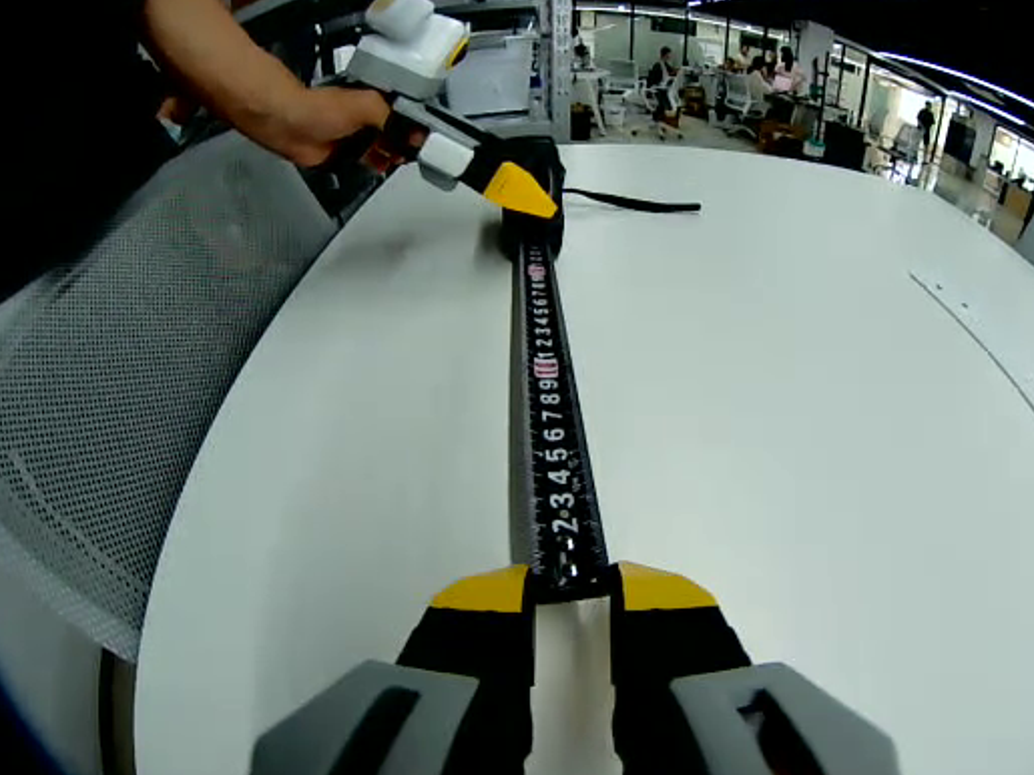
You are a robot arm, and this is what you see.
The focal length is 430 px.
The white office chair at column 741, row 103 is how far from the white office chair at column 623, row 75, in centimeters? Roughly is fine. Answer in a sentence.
They're about 145 cm apart.
